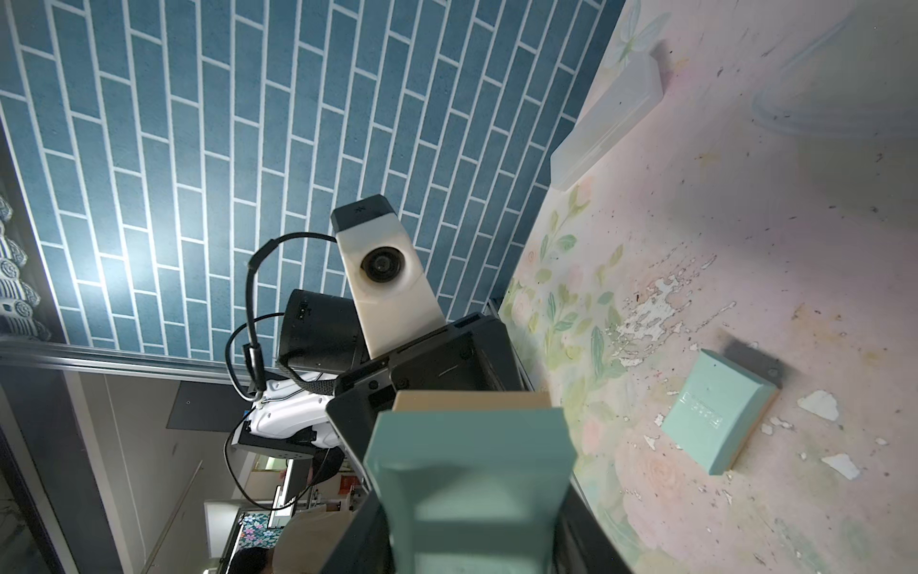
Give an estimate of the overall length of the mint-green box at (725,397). about 0.079 m
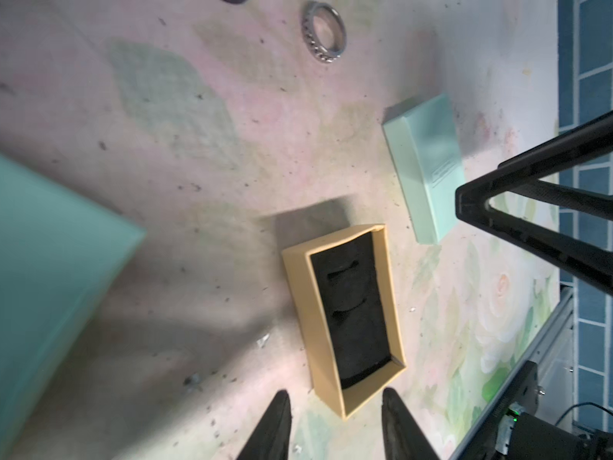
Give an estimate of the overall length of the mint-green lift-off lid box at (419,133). about 0.078 m
